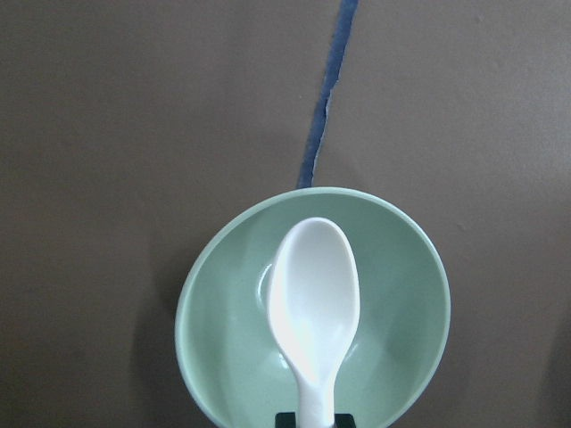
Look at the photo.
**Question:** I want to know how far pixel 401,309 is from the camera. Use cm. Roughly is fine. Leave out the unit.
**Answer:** 21

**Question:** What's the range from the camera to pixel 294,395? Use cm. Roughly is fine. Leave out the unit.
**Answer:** 23

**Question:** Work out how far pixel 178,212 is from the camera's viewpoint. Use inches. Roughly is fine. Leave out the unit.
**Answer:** 9

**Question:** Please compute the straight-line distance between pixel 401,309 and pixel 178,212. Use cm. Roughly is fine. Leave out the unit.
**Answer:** 13

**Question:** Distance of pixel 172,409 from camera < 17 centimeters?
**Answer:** no

